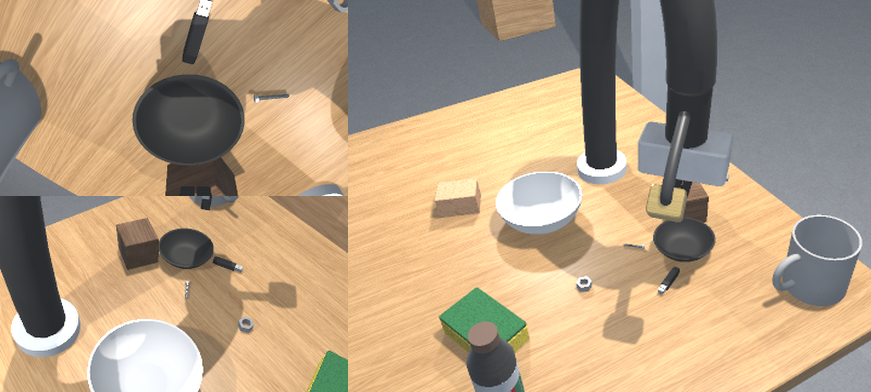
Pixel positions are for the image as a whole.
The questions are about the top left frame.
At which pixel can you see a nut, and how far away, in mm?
[346,1], 152 mm

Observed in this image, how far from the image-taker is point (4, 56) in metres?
0.195

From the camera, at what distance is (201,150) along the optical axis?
222 millimetres

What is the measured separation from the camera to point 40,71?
0.203 metres

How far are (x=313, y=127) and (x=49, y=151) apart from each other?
29.2cm

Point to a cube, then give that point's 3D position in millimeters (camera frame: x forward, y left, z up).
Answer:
(205, 177), at (207, -27, -70)

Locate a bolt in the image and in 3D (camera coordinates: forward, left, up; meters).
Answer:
(270, 97), at (0.202, -0.084, 0.002)

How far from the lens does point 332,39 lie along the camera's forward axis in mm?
174

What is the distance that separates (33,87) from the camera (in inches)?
8.29

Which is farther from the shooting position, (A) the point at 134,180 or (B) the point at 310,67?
(A) the point at 134,180

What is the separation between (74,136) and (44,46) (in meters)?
0.099

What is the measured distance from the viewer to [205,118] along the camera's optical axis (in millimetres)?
217

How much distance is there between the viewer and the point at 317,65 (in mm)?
187

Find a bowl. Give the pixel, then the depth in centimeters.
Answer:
(189,119), 21.8 centimeters

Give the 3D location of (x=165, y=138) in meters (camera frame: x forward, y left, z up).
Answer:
(0.223, 0.009, -0.037)

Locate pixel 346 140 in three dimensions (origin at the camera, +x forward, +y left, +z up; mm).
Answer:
(228, -198, -45)

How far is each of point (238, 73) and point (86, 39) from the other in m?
0.128

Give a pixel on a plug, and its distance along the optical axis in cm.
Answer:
(196,32), 17.0 cm

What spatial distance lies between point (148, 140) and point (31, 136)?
0.144 m

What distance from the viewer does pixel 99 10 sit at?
17.5 centimetres
